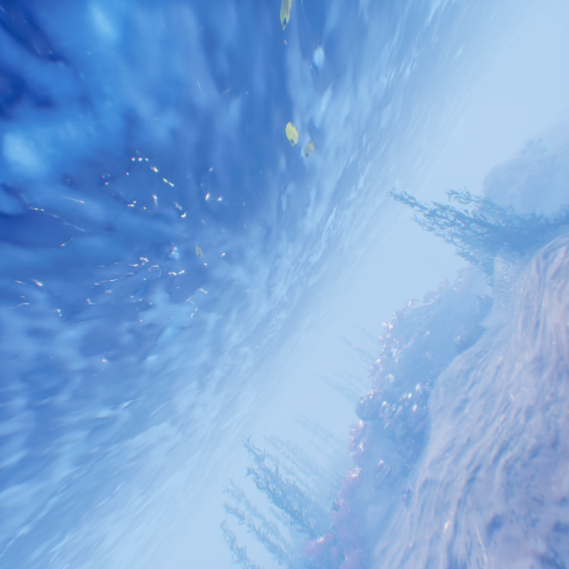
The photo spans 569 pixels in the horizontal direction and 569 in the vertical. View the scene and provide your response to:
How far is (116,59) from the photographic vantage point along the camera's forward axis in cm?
600

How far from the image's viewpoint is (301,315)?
33562 millimetres

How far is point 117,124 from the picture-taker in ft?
21.9

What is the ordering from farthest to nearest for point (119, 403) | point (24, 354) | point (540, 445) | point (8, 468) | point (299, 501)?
point (299, 501)
point (119, 403)
point (8, 468)
point (24, 354)
point (540, 445)

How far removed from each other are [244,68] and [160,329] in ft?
33.6

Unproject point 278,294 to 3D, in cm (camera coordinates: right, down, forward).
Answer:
(-46, 82, 2277)

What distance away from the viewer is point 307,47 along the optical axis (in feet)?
33.9

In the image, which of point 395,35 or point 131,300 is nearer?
point 131,300

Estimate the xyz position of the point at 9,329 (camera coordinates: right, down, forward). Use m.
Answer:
(-7.00, 1.14, 7.24)

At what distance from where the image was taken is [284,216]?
52.9 ft

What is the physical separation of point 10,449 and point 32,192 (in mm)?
8870

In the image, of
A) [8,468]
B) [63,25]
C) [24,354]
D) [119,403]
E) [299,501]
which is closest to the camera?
[63,25]

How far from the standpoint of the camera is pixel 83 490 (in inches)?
576

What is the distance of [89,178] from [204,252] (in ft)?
17.9

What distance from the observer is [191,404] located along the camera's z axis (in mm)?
20469

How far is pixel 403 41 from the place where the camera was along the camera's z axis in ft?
53.2

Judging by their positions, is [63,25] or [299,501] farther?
[299,501]

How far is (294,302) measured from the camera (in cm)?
2798

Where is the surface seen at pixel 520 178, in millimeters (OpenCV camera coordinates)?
(17203, -7743, 20734)

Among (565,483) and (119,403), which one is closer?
(565,483)

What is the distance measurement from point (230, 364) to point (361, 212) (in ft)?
65.5

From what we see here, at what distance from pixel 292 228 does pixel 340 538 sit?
55.3ft

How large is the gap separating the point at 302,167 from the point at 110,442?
1700 centimetres
